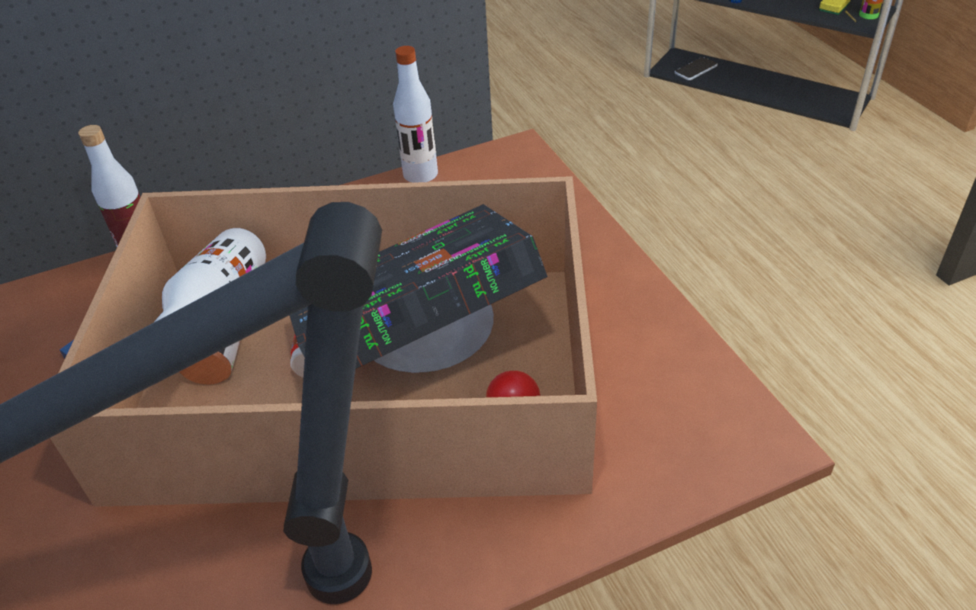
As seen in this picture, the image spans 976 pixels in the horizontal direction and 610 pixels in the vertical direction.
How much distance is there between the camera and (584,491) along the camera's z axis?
3.427ft

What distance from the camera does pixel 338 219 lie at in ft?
2.12

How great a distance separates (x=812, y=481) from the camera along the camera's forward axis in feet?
3.51

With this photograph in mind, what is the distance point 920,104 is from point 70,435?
2753 mm

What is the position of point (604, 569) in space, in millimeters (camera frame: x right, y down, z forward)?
(130, 295, 987)

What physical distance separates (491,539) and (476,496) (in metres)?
0.06

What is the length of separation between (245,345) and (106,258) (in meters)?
0.33

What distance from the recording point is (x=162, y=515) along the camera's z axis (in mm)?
1056

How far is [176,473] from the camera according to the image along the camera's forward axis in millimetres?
1022

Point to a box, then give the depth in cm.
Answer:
(441, 280), 101.1 cm

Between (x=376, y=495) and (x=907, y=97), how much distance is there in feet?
8.31

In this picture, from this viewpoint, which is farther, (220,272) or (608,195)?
(608,195)

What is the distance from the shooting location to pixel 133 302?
117.4 cm

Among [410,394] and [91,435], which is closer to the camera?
[91,435]

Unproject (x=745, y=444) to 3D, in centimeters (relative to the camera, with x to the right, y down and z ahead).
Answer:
(31.6, 17.1, 108.9)

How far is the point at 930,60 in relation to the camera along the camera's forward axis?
2757 mm

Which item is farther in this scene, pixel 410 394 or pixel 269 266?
pixel 410 394

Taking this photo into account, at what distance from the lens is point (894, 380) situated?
2.04 meters
